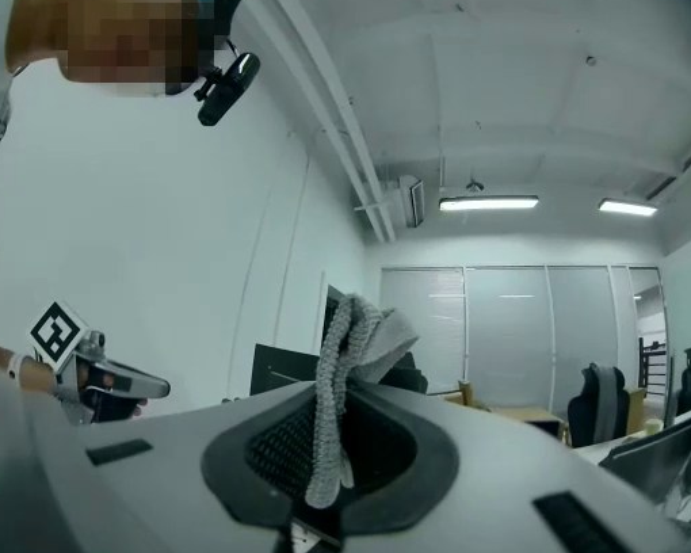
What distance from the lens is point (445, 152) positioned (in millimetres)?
2102

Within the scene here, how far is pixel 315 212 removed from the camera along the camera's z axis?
179.2 cm

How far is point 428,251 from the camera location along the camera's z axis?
2873 millimetres

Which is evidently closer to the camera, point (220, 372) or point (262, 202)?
point (220, 372)

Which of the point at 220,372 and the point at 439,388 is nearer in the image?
the point at 220,372

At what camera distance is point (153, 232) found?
60.9cm

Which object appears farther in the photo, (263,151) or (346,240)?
(346,240)

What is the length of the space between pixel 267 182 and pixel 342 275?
132.1 centimetres

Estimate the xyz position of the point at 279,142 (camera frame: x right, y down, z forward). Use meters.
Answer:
(-0.474, -0.991, 1.327)

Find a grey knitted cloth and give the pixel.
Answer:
(332, 384)

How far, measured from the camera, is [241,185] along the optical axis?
1.03 meters

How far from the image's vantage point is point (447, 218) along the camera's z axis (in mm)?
2918

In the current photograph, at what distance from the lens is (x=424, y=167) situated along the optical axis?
8.456 feet

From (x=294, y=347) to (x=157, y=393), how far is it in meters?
1.33

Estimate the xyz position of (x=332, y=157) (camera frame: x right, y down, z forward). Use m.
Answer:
(-0.137, -1.371, 2.190)

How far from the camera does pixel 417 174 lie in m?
2.71

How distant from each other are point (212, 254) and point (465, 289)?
2.80 metres

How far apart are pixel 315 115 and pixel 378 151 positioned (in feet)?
3.09
